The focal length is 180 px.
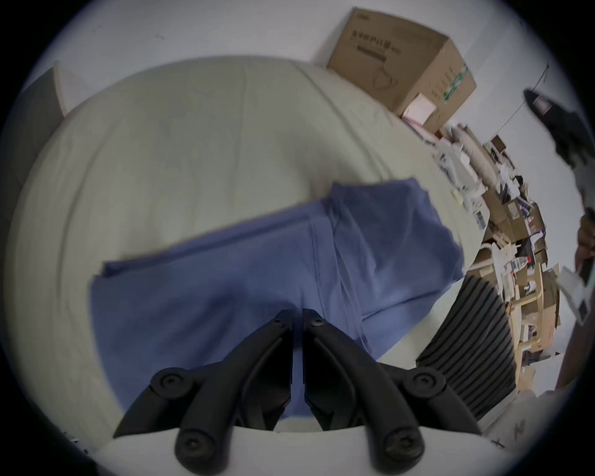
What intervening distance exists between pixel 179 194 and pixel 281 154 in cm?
13.9

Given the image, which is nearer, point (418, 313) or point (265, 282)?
point (265, 282)

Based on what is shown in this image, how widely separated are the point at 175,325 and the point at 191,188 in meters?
0.136

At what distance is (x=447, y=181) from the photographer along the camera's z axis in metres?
0.423

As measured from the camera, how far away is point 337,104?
0.372m

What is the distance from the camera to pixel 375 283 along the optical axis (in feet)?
0.581

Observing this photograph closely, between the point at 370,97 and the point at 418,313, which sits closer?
the point at 418,313

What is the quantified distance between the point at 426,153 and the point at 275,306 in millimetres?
662

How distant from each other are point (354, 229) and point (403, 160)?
0.290 m

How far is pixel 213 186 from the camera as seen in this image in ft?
0.560

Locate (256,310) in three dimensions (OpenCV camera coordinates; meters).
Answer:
(-0.034, 0.059, 0.134)

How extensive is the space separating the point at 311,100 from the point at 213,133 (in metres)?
0.273

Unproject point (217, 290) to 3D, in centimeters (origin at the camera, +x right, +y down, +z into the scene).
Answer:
(-6.6, 4.2, 13.1)

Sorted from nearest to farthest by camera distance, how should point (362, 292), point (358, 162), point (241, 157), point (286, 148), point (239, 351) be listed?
point (239, 351) → point (362, 292) → point (241, 157) → point (286, 148) → point (358, 162)

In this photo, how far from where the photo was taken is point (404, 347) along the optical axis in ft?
0.527

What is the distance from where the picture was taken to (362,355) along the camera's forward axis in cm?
6.0

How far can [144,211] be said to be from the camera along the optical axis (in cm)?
13.6

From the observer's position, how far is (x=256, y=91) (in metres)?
0.300

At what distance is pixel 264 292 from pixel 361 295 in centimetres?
9.7

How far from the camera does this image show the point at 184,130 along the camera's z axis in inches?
7.73

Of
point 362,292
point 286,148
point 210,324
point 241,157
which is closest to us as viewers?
point 210,324

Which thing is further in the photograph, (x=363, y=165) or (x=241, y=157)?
(x=363, y=165)

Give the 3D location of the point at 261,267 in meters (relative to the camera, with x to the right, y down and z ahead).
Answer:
(-0.031, 0.025, 0.149)
